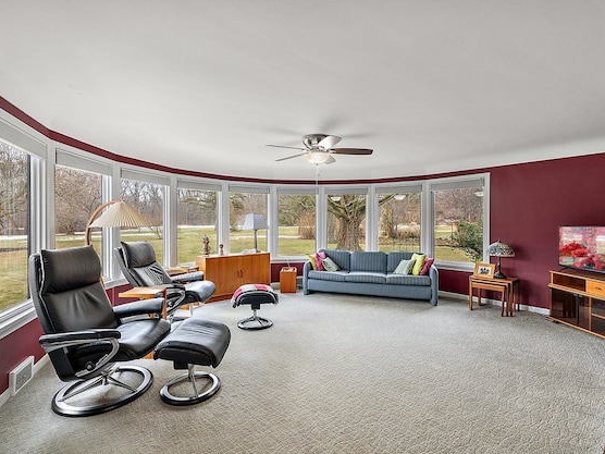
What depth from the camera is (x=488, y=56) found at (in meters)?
2.12

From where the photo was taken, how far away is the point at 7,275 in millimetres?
2751

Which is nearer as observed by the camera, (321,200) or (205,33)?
(205,33)

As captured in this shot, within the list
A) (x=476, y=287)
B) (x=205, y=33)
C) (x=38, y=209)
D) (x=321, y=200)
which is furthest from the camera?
(x=321, y=200)

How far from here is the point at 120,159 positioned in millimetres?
4523

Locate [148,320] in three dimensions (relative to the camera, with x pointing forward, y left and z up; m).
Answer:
(2.83, 1.33, -0.81)

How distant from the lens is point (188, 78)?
2.38 meters

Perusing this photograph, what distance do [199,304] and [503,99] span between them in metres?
4.67

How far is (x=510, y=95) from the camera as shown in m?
2.76

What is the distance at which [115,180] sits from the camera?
14.6 feet

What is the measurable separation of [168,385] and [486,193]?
17.6 ft

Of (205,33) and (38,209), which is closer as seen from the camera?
(205,33)

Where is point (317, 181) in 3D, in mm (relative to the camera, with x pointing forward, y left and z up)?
(6872, -297, 943)

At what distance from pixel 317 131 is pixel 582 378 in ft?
10.9

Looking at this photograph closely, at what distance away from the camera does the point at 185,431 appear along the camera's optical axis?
2080 millimetres

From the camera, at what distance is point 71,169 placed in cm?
380

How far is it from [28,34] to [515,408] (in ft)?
12.6

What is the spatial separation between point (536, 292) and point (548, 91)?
11.1 feet

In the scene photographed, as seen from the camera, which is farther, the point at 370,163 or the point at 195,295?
the point at 370,163

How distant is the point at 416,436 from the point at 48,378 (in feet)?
9.69

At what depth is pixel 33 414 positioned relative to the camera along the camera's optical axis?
7.36 ft

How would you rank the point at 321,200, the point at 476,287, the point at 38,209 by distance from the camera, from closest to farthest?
1. the point at 38,209
2. the point at 476,287
3. the point at 321,200

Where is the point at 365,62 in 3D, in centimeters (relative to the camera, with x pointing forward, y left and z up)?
(218, -41, 107)
